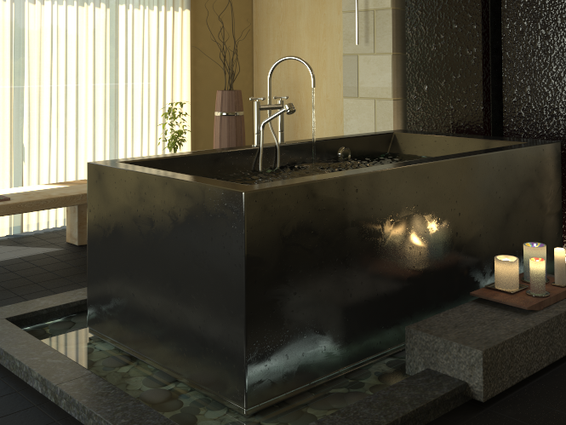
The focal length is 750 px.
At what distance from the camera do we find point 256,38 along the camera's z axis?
6.42 metres

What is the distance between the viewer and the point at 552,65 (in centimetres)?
412

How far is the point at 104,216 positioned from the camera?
10.4ft

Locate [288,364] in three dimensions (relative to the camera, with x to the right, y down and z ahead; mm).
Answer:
(22, 536, 2709)

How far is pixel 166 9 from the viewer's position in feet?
18.9

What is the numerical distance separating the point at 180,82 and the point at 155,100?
27 cm

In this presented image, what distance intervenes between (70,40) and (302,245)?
10.9 ft

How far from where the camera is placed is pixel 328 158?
13.5ft

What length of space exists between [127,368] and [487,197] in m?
1.74

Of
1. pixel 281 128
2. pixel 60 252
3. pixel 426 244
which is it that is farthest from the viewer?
pixel 60 252

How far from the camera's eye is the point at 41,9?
16.8 feet

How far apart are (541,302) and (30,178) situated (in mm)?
3625

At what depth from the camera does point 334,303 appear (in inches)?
111

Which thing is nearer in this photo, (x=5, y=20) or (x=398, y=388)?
(x=398, y=388)

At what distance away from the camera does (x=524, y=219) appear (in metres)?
3.69

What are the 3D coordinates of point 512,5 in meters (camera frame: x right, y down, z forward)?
(1.32, -1.18, 4.24)

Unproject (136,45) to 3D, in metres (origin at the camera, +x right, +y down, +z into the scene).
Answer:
(-1.11, -1.26, 5.64)

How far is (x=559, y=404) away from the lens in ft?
8.86

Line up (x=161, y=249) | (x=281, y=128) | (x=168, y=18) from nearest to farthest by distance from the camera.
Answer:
(x=161, y=249)
(x=281, y=128)
(x=168, y=18)

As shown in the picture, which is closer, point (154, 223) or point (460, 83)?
point (154, 223)

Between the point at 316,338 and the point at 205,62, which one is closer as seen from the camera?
the point at 316,338

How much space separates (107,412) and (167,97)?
12.3 ft

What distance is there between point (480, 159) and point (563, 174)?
106 cm
